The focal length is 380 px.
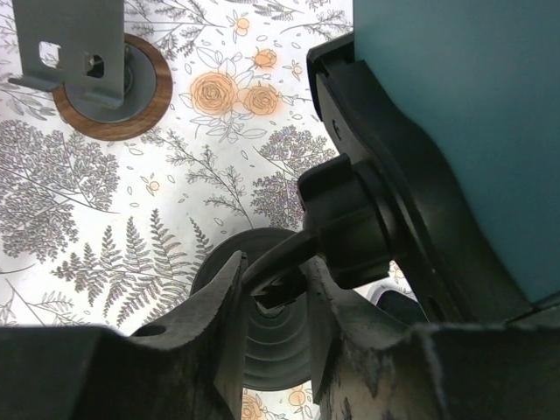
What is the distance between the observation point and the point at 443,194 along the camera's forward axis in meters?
0.08

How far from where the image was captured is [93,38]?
9.19 inches

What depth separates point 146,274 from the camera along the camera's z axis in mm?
290

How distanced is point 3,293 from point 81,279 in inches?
2.18

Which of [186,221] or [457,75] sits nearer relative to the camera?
[457,75]

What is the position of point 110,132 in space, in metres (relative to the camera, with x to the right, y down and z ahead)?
(-0.134, -0.061, 0.299)

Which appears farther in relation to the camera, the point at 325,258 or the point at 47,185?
the point at 47,185

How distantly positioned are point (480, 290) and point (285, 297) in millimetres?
73

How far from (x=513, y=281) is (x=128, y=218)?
0.28 meters

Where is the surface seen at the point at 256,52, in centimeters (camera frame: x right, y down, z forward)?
(-2.0, -13.8, 33.3)

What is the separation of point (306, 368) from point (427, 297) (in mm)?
202

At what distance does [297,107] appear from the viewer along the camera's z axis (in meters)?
0.33

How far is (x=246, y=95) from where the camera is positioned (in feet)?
1.06

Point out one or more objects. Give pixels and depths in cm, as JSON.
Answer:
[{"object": "black phone stand", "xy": [360, 220], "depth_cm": 8.5}]

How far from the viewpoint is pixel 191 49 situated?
0.33 metres

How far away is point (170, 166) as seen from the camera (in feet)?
1.01

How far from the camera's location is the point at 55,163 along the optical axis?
0.30 m

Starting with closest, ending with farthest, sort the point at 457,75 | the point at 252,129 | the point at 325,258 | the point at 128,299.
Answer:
the point at 457,75 → the point at 325,258 → the point at 128,299 → the point at 252,129
